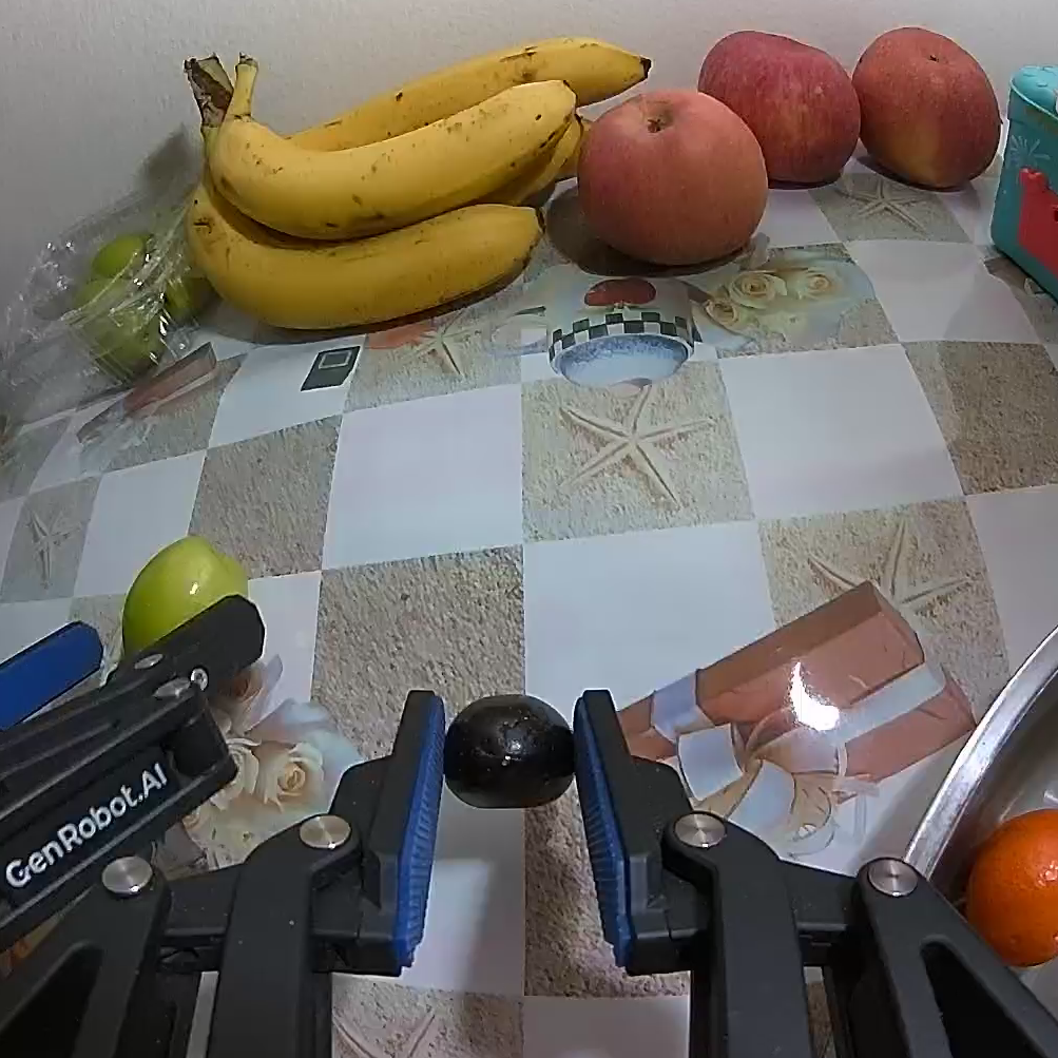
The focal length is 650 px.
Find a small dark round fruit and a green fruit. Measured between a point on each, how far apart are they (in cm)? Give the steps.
Small dark round fruit: pixel (506, 744), depth: about 11.6 cm
Green fruit: pixel (190, 573), depth: about 18.0 cm
Gap across the image: about 9.9 cm
Depth gap = 18.0 - 11.6 = 6.4 cm
Straight-line distance = sqrt(gap across the image^2 + depth gap^2) = sqrt(9.9^2 + 6.4^2) = 11.8 cm
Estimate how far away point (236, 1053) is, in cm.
4.2
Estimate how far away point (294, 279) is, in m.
0.245
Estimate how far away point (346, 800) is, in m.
0.090
